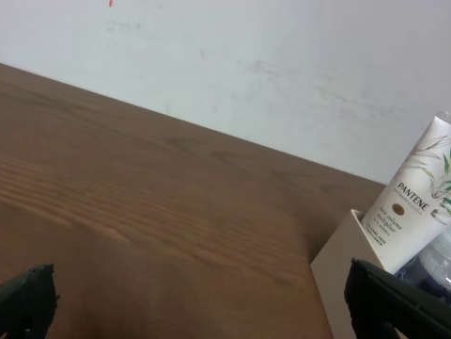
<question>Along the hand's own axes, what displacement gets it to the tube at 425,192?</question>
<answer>19.4 centimetres to the right, then 5.6 centimetres down, then 15.0 centimetres forward</answer>
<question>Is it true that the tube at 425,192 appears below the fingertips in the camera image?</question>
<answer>no</answer>
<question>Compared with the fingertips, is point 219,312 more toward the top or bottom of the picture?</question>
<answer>bottom</answer>
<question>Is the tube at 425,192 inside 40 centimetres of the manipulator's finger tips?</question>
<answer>yes</answer>
